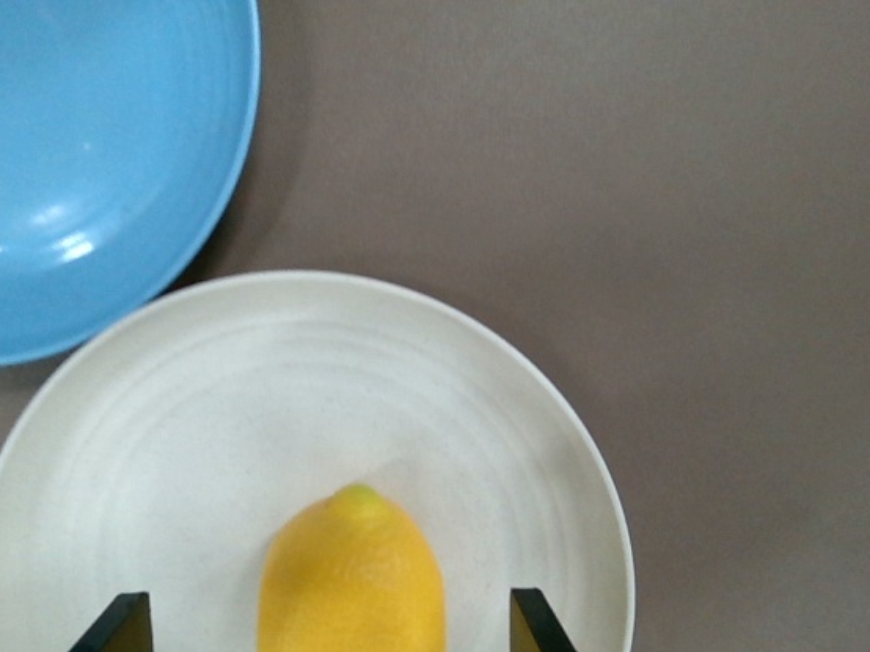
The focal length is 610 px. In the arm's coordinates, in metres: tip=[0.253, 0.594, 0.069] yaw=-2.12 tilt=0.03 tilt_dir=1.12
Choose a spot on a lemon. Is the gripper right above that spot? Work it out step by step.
Lemon: at (350, 621)
Spot straight below the gripper: (338, 558)
Gap right in the image ~ 0.004 m
Gap up in the image ~ -0.018 m
Image right, in the arm's axes = (cos(yaw), sin(yaw)) = (cos(-2.12), sin(-2.12)) = (-0.522, -0.853)
Image up, in the arm's axes = (-sin(yaw), cos(yaw)) = (0.853, -0.522)
Move = gap right * image right + gap up * image up = 0.004 * (-0.522, -0.853) + (-0.018) * (0.853, -0.522) = (-0.017, 0.006) m
New position = tip + move = (0.253, 0.594) + (-0.017, 0.006) = (0.236, 0.600) m
Distance to move = sqrt((-0.017)**2 + 0.006**2) = 0.018 m
Lined up (within 0.02 m)? 0.018 < 0.02, so yes
